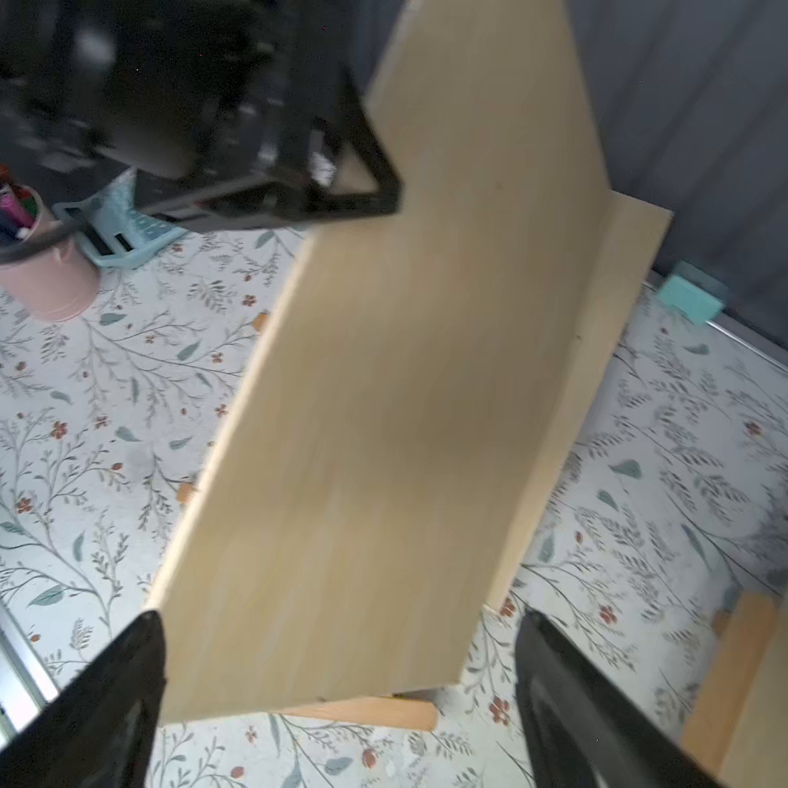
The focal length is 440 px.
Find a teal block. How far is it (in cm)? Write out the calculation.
Pixel: (691, 296)
Endpoints: (680, 314), (706, 272)
Size in pixels = √((706 − 680)² + (314 − 272)²) = 49 px
True size ≈ 5.9 cm
Distance from the camera = focal length × true size / size in pixels = 440 × 5.9 / 49 = 53.0 cm
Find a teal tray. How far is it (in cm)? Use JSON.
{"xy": [125, 232], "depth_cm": 56.1}
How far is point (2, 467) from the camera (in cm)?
47.3
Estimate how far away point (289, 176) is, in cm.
13.2
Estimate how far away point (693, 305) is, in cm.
48.8
